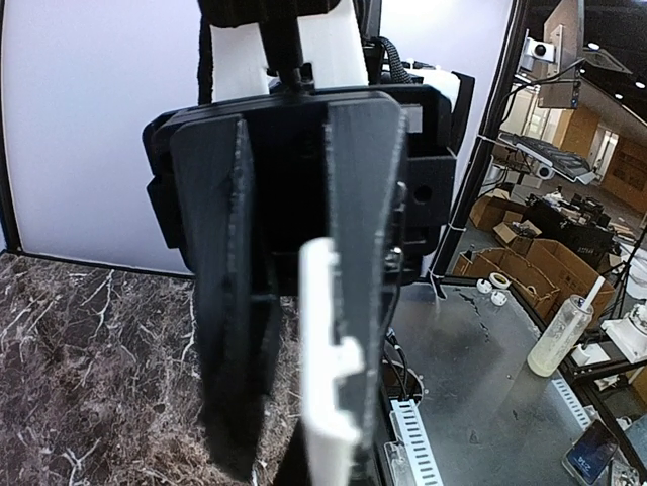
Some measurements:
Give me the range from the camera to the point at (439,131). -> The scene depth at the point at (439,131) is 105 mm.
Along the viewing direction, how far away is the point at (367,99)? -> The camera sees the point at (367,99) at a depth of 83 mm.
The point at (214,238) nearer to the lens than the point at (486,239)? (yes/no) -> Yes.
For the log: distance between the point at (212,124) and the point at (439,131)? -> A string stretched from the point at (212,124) to the point at (439,131) would measure 71 mm.
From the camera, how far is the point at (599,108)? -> The point at (599,108) lies at roughly 3914 mm from the camera.
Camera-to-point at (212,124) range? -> In camera coordinates, the point at (212,124) has a depth of 83 mm.
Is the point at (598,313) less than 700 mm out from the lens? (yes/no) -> No.
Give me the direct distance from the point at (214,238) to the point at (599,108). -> The point at (214,238) and the point at (599,108) sit about 6335 mm from each other.
